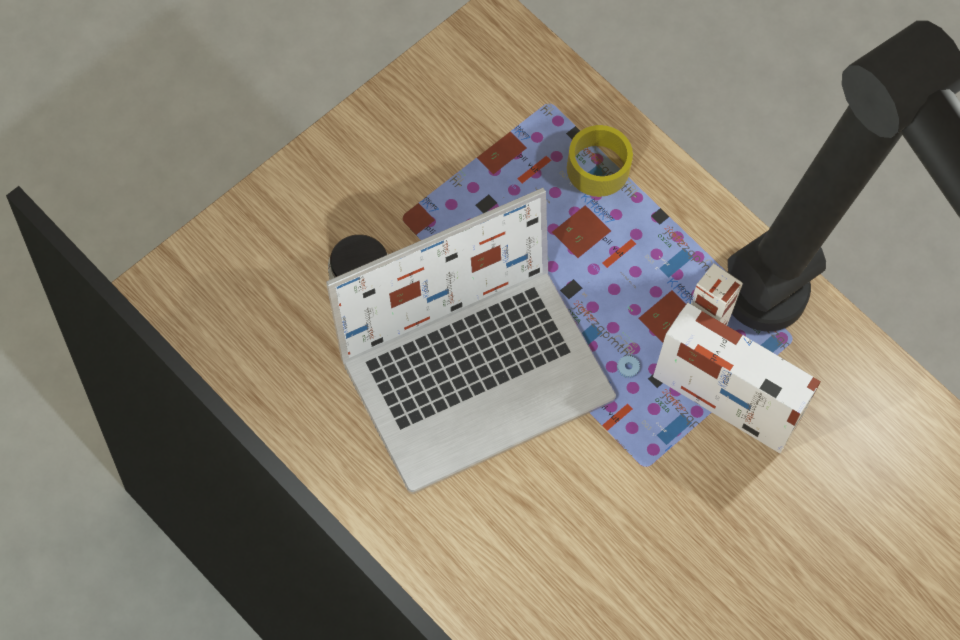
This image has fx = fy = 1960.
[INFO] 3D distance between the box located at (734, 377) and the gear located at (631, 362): 0.2 meters
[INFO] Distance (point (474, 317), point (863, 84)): 0.8 meters
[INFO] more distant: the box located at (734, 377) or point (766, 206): point (766, 206)
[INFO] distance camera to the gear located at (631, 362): 2.7 meters
